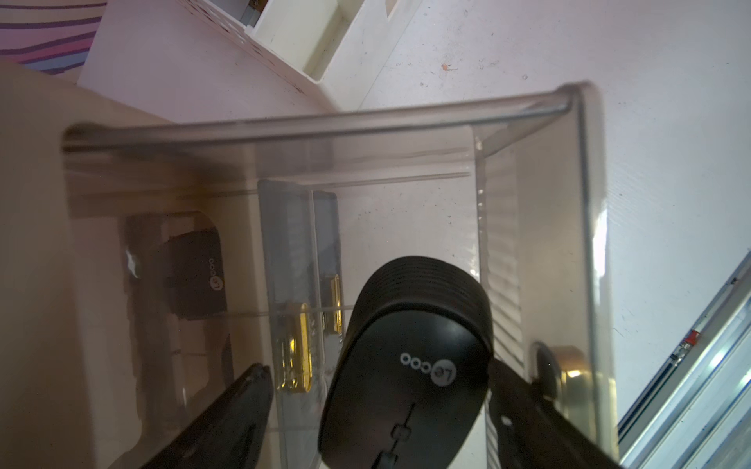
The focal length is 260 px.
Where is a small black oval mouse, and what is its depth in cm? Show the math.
Location: (405, 398)
Endpoints: (342, 351), (485, 395)
Apparent span = sqrt((485 - 342)^2 + (395 - 351)^2) = 150 px
Physical span ≈ 5.4 cm
Distance = focal length * physical span / apparent span = 260 * 5.4 / 150 = 9.4 cm
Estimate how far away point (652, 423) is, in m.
0.262
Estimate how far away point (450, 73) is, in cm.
26.5
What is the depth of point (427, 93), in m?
0.269
